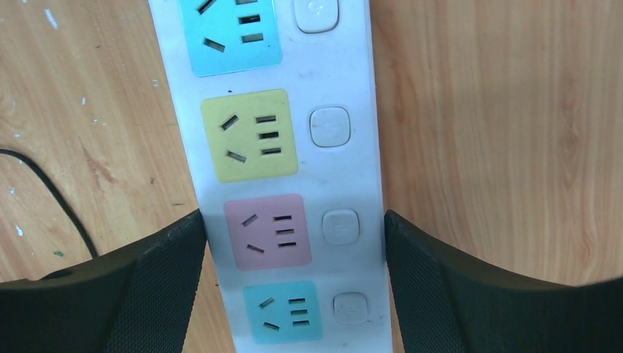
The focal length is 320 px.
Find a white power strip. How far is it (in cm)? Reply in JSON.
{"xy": [278, 118], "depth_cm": 12.2}
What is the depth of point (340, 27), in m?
0.111
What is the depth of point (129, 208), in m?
0.178
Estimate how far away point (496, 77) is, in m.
0.142
